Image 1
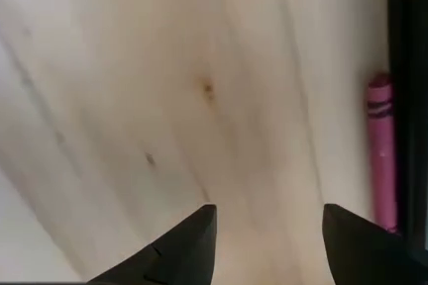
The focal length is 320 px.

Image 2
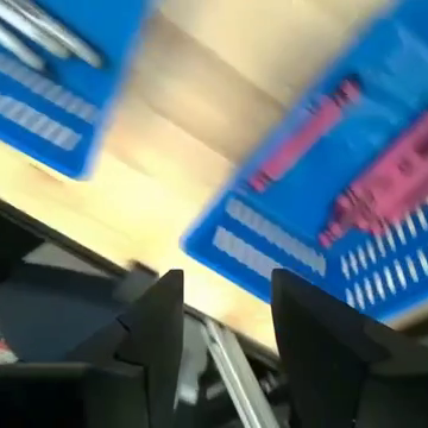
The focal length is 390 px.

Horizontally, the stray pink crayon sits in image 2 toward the right.
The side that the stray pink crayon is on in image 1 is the right.
